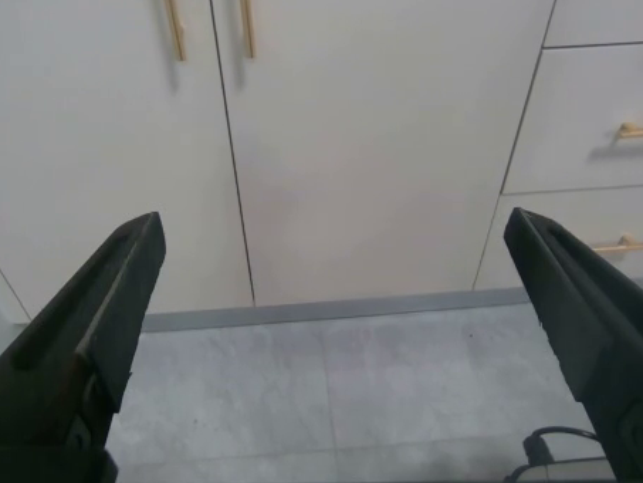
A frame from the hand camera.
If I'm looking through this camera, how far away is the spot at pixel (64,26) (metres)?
around 0.488 metres
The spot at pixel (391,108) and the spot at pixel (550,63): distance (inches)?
around 8.1 inches
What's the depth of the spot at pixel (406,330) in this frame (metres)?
around 0.917 metres
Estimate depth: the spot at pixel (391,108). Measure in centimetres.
around 59.7 centimetres
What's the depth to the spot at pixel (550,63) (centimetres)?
around 58.4 centimetres
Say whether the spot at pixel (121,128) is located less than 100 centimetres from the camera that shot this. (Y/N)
Y
